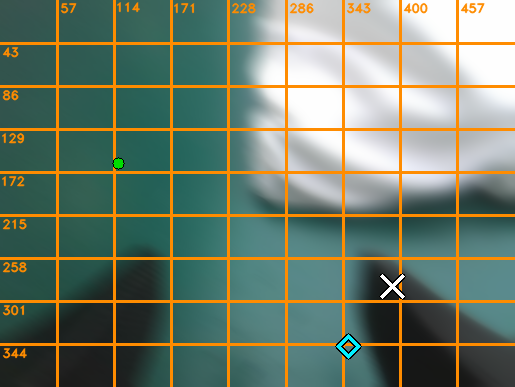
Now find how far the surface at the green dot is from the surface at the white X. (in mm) 201 mm
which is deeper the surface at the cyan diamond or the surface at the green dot the surface at the green dot
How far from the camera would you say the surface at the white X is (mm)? 97 mm
